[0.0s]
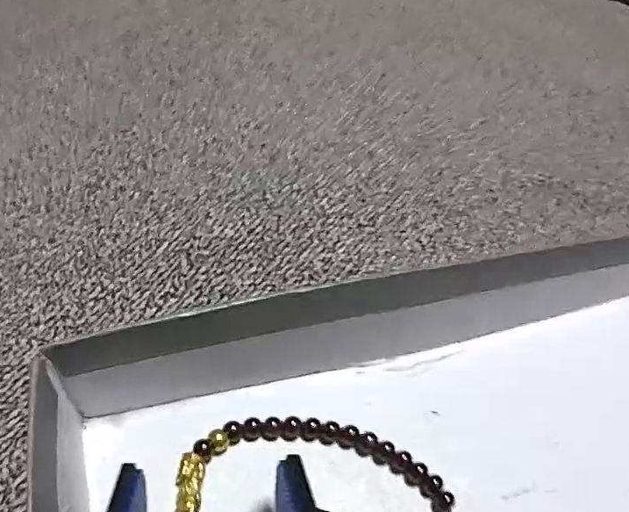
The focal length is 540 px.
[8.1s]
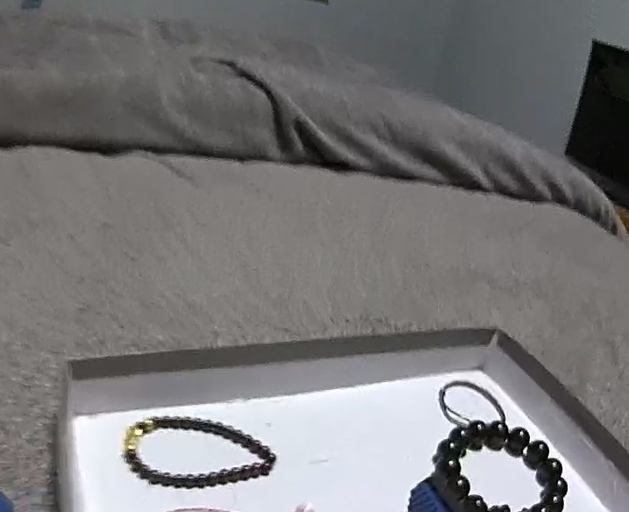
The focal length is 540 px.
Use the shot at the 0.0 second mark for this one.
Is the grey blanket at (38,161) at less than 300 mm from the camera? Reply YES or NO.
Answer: YES
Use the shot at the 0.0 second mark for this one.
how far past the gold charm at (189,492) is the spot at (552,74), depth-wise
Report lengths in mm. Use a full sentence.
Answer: Taking the gold charm at (189,492) as the reference, the spot at (552,74) is farther away by 228 mm.
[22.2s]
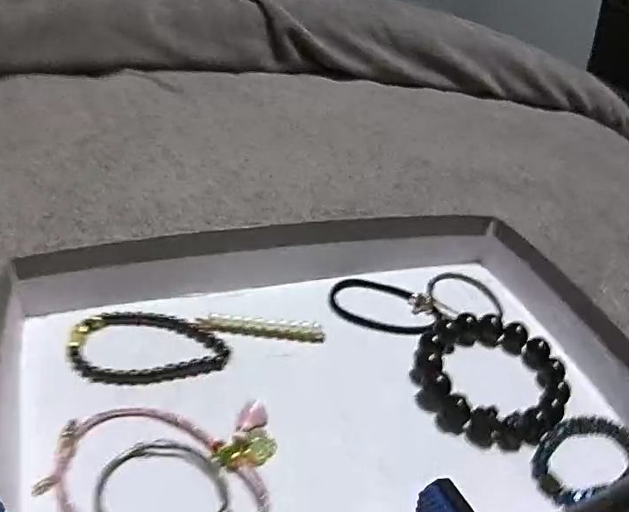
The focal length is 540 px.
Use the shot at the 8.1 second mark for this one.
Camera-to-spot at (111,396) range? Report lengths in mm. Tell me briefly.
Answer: The spot at (111,396) sits 257 mm from the camera.
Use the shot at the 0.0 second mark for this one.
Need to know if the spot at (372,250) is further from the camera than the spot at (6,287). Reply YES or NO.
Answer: YES
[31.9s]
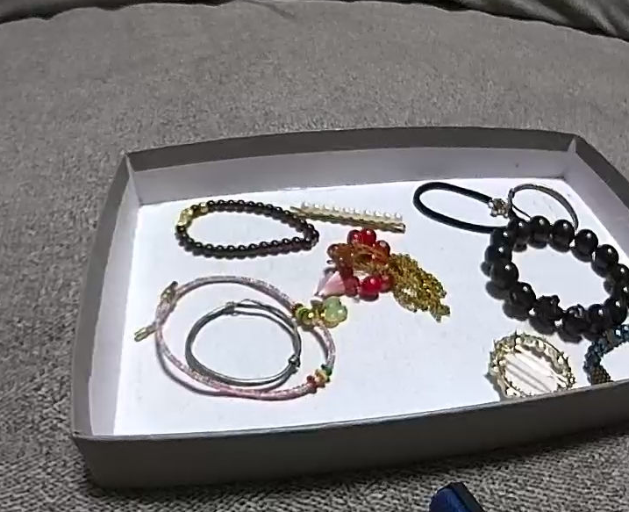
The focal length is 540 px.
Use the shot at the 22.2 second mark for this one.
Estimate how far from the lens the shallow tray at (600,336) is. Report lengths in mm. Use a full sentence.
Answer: The image puts the shallow tray at (600,336) at a depth of 267 mm.
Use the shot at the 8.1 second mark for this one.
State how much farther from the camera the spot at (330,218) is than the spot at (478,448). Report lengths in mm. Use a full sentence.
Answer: The camera's distance to the spot at (330,218) is greater than its distance to the spot at (478,448) by 299 mm.
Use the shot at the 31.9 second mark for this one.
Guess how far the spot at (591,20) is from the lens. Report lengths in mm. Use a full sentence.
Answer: As far as I can tell, the spot at (591,20) is 711 mm from the camera.
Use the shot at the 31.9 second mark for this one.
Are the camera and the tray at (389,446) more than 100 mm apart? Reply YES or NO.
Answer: YES
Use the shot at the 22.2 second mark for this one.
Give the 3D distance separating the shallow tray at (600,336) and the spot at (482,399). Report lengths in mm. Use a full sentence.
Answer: From the shallow tray at (600,336) to the spot at (482,399) it is 87 mm.
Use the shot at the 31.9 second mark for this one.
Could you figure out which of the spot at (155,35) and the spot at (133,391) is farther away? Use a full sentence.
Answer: Ranking the spot at (155,35) and the spot at (133,391) by depth, the farther comes out as the spot at (155,35).
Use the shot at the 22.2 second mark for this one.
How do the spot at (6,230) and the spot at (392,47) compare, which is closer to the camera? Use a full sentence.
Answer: From the camera's viewpoint, the closer of the spot at (6,230) and the spot at (392,47) is the spot at (6,230).
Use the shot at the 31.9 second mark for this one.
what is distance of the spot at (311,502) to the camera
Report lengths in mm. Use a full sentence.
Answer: The estimated depth of the spot at (311,502) from the camera is 166 mm.
